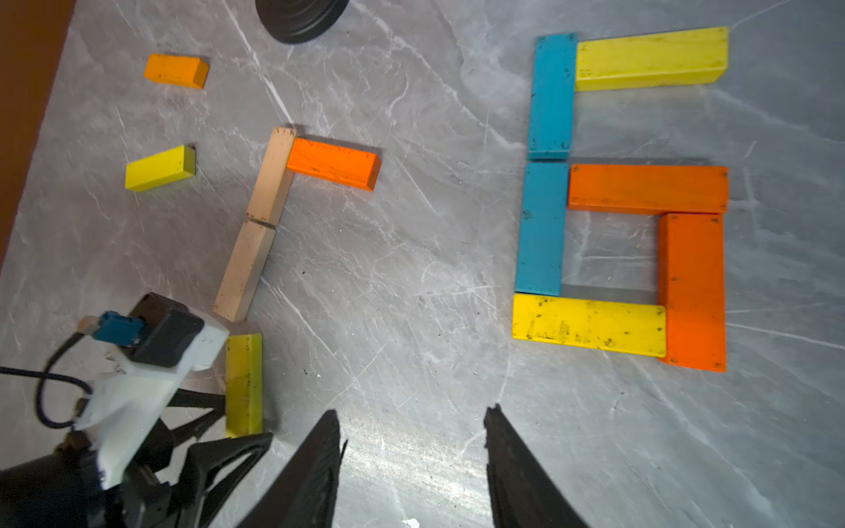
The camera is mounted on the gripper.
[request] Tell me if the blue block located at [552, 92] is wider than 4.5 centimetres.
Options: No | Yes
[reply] No
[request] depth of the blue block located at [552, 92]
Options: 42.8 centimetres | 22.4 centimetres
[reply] 22.4 centimetres
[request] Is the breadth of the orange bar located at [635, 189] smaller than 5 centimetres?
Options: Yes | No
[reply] Yes
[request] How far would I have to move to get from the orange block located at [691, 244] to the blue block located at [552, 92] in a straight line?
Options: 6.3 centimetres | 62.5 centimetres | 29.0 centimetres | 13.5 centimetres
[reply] 13.5 centimetres
